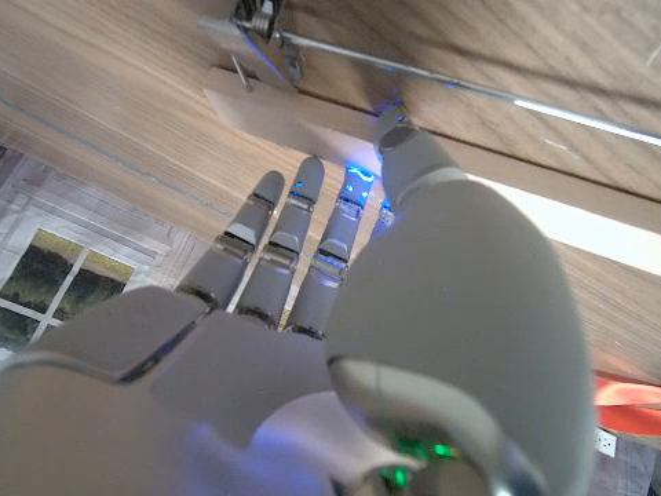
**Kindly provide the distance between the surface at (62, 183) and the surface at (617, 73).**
The distance is about 73.6 cm.

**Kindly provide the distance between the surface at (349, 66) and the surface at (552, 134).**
The distance is about 8.2 cm.

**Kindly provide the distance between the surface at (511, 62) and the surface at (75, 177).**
The distance is about 67.3 cm.

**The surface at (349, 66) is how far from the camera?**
About 12.6 cm from the camera.

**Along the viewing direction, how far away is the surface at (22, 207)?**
The depth is 54.0 cm.

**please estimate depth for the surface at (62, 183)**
55.9 cm from the camera.

